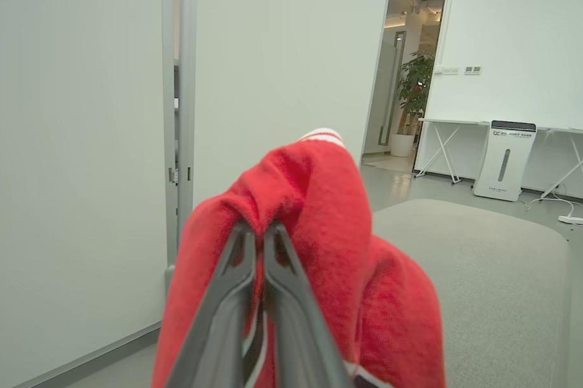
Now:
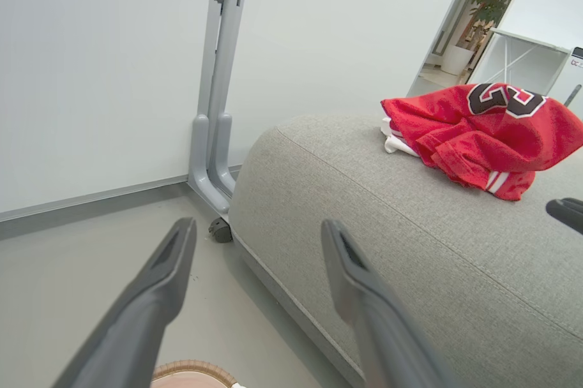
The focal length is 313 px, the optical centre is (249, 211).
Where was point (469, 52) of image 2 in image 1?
[410, 136]
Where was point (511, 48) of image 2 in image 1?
[441, 130]
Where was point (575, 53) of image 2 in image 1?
[493, 125]
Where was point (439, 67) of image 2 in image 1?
[389, 153]
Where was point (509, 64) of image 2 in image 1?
[444, 143]
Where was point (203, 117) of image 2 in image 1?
[173, 267]
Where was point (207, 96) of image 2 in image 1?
[174, 249]
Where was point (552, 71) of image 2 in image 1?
[481, 141]
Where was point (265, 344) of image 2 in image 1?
out of view
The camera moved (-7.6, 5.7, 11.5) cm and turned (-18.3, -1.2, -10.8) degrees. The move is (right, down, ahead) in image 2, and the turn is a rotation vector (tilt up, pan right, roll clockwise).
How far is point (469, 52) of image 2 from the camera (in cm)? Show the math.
Match in image 1: (410, 136)
Lens distortion: too large to triangulate
Depth ~ 385.5 cm
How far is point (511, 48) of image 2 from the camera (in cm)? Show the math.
Match in image 1: (441, 130)
Lens distortion: too large to triangulate
Depth ~ 278.1 cm
